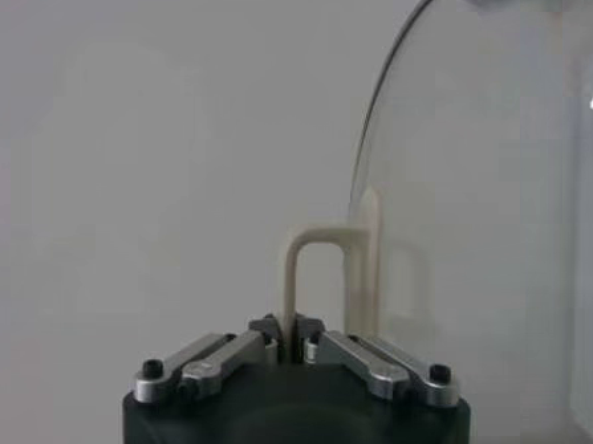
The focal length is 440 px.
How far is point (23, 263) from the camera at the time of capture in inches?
22.95

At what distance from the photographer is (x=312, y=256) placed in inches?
22.81

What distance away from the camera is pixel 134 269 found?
585mm

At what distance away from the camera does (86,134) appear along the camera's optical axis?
22.03 inches

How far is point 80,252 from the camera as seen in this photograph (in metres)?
0.58

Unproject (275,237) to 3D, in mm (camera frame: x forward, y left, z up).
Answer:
(573, 29, -21)

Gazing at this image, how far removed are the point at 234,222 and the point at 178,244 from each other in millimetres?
82

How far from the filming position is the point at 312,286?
0.59 meters

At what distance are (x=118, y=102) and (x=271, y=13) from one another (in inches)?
8.93

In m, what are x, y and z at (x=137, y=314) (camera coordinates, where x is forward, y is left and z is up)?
(0.593, 0.221, -0.129)

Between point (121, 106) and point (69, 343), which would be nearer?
point (121, 106)

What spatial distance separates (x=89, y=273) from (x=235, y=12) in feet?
1.30

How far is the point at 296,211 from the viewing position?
0.57 meters

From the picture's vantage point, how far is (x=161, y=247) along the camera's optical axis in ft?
1.90

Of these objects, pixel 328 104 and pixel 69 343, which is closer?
pixel 328 104

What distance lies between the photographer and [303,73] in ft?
1.79

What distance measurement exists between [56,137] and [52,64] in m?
0.10

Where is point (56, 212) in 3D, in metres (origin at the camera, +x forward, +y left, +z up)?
(0.574, 0.329, 0.013)

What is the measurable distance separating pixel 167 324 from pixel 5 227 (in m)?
0.26

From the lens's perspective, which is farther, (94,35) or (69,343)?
(69,343)

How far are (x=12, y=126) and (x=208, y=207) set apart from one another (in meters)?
0.29
